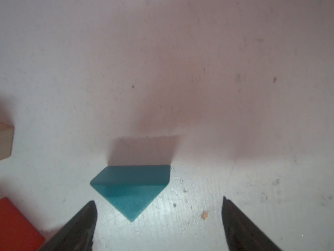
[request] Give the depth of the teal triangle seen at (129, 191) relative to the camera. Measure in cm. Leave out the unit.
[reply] 10.4
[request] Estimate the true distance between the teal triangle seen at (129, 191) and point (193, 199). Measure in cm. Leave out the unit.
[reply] 5.9
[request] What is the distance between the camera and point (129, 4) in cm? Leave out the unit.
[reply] 11.5
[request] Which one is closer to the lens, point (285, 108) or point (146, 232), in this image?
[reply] point (285, 108)
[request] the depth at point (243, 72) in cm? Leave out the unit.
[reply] 11.8
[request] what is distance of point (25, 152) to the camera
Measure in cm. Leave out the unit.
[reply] 13.6
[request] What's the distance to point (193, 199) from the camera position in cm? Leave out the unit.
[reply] 13.3
